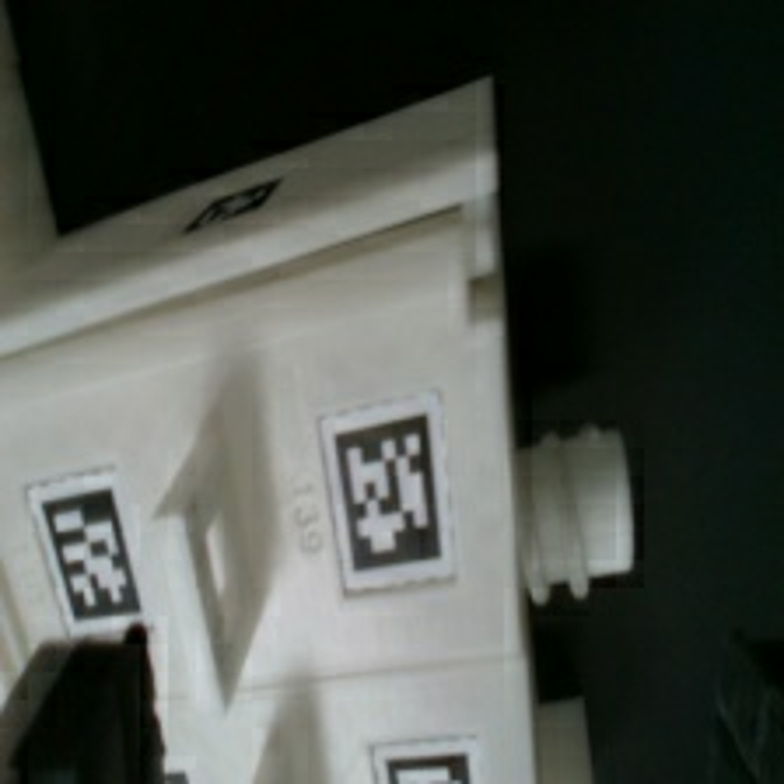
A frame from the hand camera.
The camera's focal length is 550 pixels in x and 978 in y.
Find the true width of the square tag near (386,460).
2.4 cm.
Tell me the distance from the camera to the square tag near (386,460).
11.4 cm.
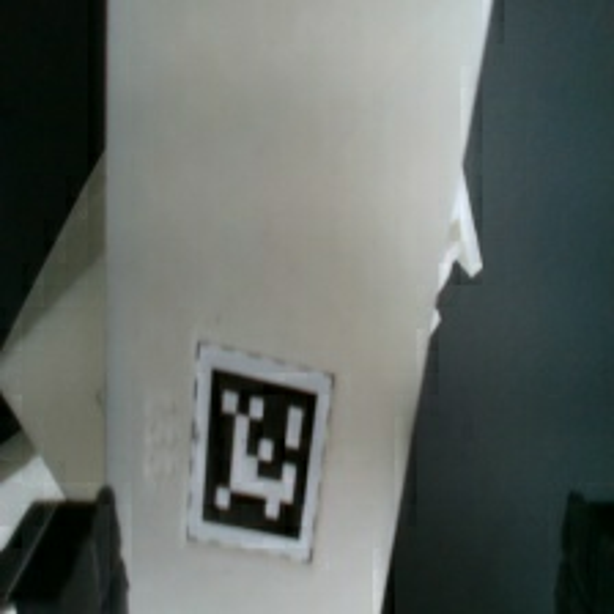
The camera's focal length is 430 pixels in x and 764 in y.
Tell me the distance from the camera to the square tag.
8.6 cm.
